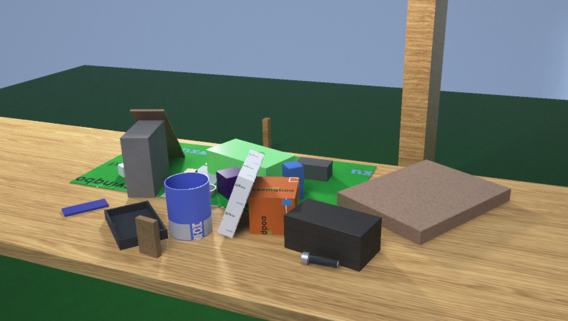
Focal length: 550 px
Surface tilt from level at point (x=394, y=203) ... 0°
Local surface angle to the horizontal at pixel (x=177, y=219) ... 89°
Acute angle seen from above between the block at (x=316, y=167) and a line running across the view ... 21°
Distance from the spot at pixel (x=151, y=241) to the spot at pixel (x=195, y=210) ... 0.08 m
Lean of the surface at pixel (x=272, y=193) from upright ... 90°
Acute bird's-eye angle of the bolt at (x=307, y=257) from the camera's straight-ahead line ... 69°
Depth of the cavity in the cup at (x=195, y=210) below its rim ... 0.08 m
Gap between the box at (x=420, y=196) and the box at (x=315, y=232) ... 0.05 m
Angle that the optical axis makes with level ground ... 21°
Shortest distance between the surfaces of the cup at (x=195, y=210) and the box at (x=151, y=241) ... 0.05 m
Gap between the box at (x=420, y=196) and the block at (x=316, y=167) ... 0.08 m
